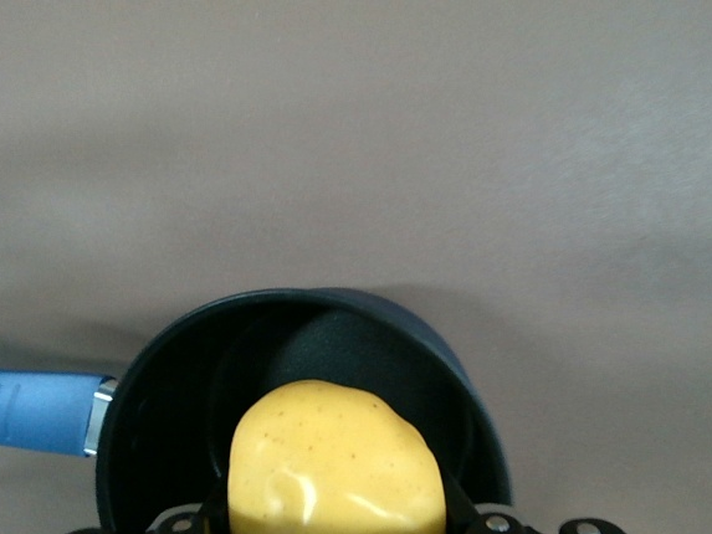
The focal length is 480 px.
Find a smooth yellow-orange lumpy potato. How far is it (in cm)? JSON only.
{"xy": [337, 508], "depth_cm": 11.0}
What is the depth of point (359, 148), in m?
0.249
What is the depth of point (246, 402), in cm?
27.2
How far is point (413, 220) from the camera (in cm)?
24.9
